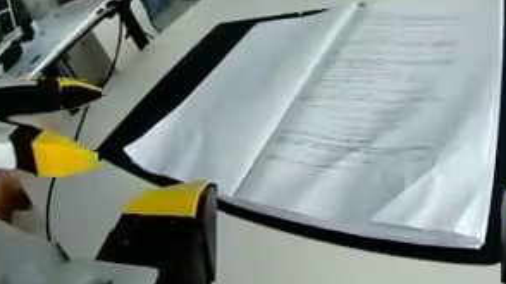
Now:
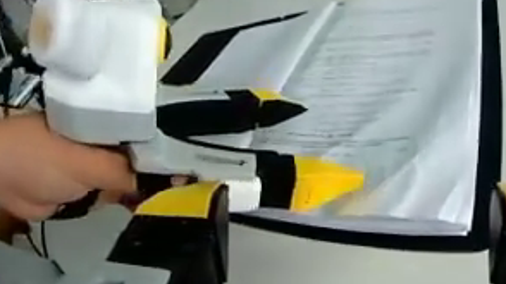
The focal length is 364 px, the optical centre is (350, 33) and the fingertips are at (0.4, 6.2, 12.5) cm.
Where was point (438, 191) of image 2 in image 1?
[455, 204]
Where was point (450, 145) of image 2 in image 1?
[468, 158]
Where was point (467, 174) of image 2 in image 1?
[484, 188]
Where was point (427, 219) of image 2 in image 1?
[444, 231]
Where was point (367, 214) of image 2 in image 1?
[383, 222]
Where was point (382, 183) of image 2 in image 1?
[401, 192]
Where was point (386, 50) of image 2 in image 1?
[408, 57]
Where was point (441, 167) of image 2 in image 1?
[459, 180]
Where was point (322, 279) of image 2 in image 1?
[332, 280]
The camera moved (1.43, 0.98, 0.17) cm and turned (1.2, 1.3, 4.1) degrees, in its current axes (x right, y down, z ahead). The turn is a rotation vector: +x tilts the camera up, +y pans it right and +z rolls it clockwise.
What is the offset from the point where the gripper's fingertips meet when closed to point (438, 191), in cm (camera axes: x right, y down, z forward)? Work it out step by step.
Same point in image 1: (455, 204)
Lens distortion: too large to triangulate
Depth by eye ≈ 18.7 cm
Right of the camera ≈ 5.0 cm
Down from the camera ≈ 8.9 cm
From the fingertips = (right, down, depth) - fingertips = (5.0, 8.9, 18.7) - (0.4, 6.2, 12.5) = (4.6, 2.7, 6.2) cm
Is that point where the fingertips would close? no
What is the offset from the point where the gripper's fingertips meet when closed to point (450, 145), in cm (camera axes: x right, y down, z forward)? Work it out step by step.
Same point in image 1: (468, 158)
Lens distortion: too large to triangulate
Depth by eye ≈ 21.1 cm
Right of the camera ≈ 6.2 cm
Down from the camera ≈ 6.9 cm
From the fingertips = (right, down, depth) - fingertips = (6.2, 6.9, 21.1) - (0.4, 6.2, 12.5) = (5.8, 0.7, 8.6) cm
Is that point where the fingertips would close? no
